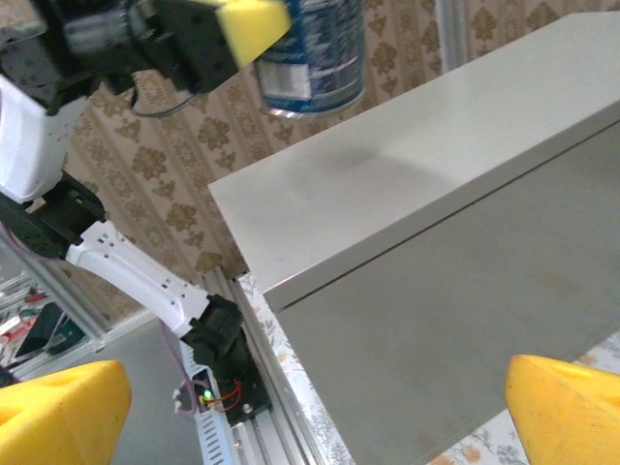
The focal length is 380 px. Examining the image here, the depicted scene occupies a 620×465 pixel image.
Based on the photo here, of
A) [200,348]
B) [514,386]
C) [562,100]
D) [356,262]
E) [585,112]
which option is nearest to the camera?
[514,386]

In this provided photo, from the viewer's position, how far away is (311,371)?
292 millimetres

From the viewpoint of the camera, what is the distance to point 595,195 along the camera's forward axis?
34.2cm

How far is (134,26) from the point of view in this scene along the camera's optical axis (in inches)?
10.60

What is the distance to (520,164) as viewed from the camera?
284 millimetres

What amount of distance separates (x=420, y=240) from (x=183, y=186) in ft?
2.102

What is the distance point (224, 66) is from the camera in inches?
9.51

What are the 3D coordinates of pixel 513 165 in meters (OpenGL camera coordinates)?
(0.151, 0.050, -0.281)

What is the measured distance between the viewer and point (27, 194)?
0.429 meters

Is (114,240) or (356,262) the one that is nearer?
(356,262)

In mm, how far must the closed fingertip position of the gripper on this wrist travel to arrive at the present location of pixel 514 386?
48

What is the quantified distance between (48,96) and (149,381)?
54.1cm

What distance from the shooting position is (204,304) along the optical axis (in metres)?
0.558

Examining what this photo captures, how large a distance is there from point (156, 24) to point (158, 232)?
635mm

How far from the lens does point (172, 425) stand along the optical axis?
602 mm

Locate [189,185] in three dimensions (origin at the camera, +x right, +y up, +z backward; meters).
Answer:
(-0.263, 0.100, -0.806)

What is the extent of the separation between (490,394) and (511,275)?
177mm

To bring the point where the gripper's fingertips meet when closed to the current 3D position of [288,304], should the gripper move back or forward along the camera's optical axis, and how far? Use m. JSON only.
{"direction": "forward", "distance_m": 0.160}

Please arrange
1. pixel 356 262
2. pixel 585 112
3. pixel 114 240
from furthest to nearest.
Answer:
pixel 114 240, pixel 585 112, pixel 356 262

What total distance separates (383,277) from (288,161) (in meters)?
0.177

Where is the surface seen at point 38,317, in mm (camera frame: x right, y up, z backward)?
(-633, -196, -862)

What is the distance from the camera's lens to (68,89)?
339 mm

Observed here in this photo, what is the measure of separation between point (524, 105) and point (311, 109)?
8.08 inches

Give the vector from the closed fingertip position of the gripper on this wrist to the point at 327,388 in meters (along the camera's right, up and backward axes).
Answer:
(0.011, -0.093, -0.217)

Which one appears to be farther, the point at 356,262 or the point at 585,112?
the point at 585,112

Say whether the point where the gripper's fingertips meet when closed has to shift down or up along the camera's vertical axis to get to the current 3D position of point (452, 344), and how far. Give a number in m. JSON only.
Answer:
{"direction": "down", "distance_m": 0.070}

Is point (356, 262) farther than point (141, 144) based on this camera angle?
No
